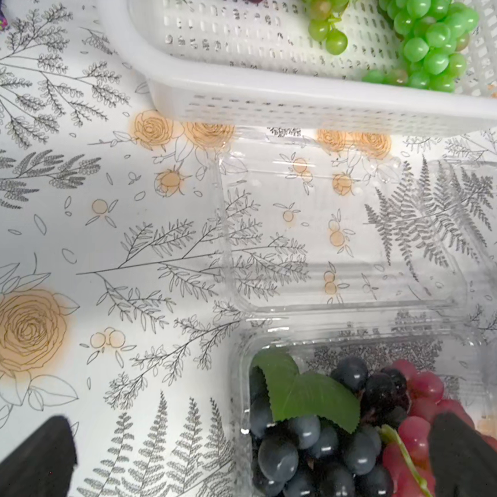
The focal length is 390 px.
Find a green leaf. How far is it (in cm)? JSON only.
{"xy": [304, 393], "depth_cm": 20.3}
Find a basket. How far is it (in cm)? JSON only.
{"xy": [242, 43], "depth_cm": 31.8}
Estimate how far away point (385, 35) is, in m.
0.377
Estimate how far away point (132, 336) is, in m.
0.236
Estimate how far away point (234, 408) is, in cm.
24.3
